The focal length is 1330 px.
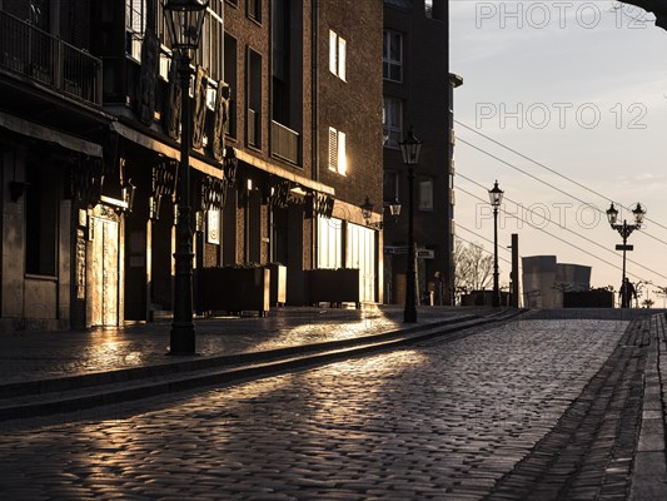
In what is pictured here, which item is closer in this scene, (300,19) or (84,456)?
(84,456)

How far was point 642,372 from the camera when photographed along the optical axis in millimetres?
15540

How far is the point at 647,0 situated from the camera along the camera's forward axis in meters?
19.7

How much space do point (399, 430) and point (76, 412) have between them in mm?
2870

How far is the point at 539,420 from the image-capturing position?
10288 mm

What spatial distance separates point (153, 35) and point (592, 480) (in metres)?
19.3

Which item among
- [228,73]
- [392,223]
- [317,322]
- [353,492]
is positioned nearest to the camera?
[353,492]

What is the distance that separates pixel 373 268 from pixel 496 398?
38.7 metres

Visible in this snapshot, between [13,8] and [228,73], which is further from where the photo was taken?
[228,73]

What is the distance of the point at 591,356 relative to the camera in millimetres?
18837

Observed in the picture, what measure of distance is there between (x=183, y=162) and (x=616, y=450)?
887cm

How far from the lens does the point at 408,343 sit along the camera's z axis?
2214cm

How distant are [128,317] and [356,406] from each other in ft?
54.6

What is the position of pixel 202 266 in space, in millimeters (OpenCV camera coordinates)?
(-2988, 356, 30362)

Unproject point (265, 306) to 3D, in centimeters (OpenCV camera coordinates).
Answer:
(-153, 126, 3027)

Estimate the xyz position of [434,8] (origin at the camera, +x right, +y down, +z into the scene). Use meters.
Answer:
(5.46, -13.05, 71.82)

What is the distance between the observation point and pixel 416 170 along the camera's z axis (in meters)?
67.1

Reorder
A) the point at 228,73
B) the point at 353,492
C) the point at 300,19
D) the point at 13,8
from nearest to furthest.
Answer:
1. the point at 353,492
2. the point at 13,8
3. the point at 228,73
4. the point at 300,19

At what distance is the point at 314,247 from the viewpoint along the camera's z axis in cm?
4179

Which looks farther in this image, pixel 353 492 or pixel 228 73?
pixel 228 73

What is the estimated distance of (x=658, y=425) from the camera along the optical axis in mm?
9109

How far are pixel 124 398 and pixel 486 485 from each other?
548 cm

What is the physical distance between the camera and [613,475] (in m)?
6.96
